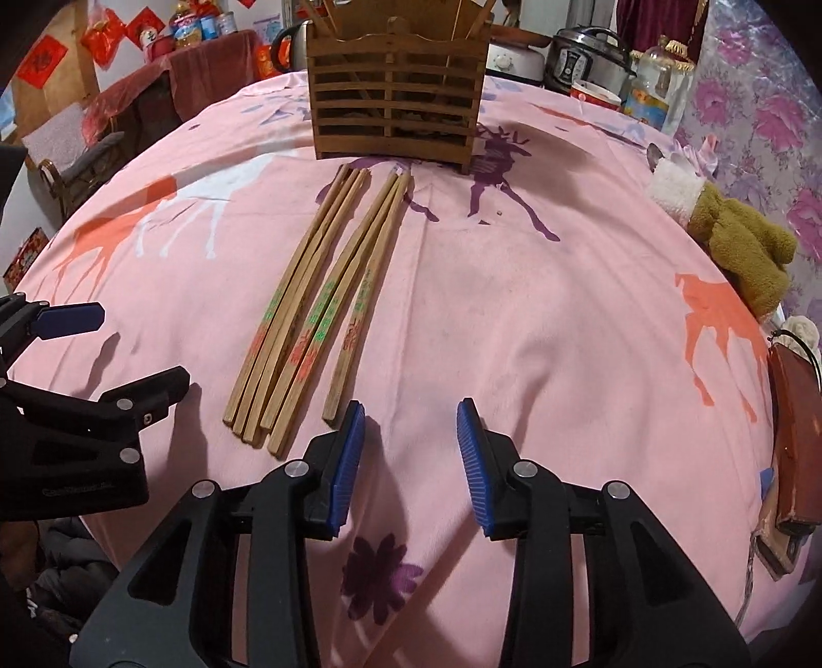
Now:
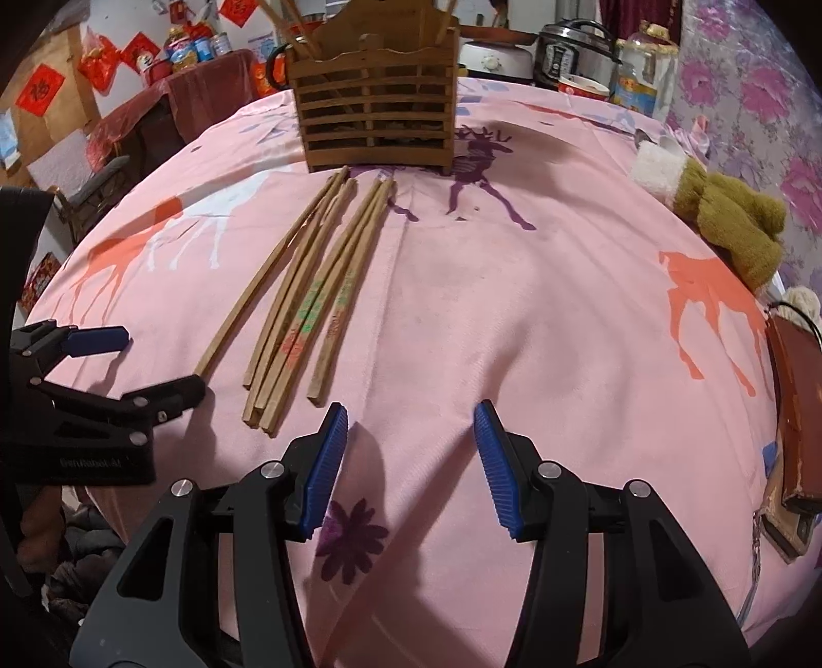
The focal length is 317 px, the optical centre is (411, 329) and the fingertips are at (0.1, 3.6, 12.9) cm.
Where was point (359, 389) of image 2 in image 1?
[382, 414]
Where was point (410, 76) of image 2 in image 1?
[437, 66]
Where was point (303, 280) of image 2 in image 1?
[313, 280]
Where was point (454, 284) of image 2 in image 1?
[480, 296]
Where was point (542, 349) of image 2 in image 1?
[571, 373]
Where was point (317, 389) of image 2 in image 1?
[334, 410]
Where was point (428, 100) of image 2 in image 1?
[454, 93]
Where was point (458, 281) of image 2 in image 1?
[484, 293]
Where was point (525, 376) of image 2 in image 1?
[555, 402]
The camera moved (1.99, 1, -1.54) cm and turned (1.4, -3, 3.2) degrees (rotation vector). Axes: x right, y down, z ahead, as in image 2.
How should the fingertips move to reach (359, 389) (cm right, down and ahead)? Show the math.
Same point in image 1: (382, 414)
Lens distortion: small
Corrected for the turn = (382, 414) rotated by (-1.4, 3, -3.2) degrees = (404, 423)
Parallax in x = 404 − 359 = 45 px
Pixels from centre = 404 − 411 = -7 px
Depth = (focal length × move right − pixels from centre × move ahead) ÷ parallax = (317 × 1.99 − (-7) × (-1.54)) ÷ 45 = (630.83 − 10.78) ÷ 45 = 620.05 ÷ 45 = 13.8 cm
Right of the camera = (x − centre x) × depth ÷ focal length = (359 − 411) × 13.8 ÷ 317 = -2.3 cm
Down from the camera = (y − centre y) × depth ÷ focal length = (389 − 329) × 13.8 ÷ 317 = 2.6 cm
Offset = (right, down, depth) − fingertips = (-2.3, 2.6, 13.8) − (0.1, 3.6, 12.9) = (-2.4, -1.0, 0.9) cm
Between the fingers? maybe
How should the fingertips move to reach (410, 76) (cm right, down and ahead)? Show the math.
Same point in image 1: (437, 66)
Lens distortion: too large to triangulate
Depth by eye ≈ 19.6 cm
Right of the camera ≈ -0.1 cm
Down from the camera ≈ -20.5 cm
Offset = (right, down, depth) − fingertips = (-0.1, -20.5, 19.6) − (0.1, 3.6, 12.9) = (-0.2, -24.1, 6.7) cm
Between the fingers? no
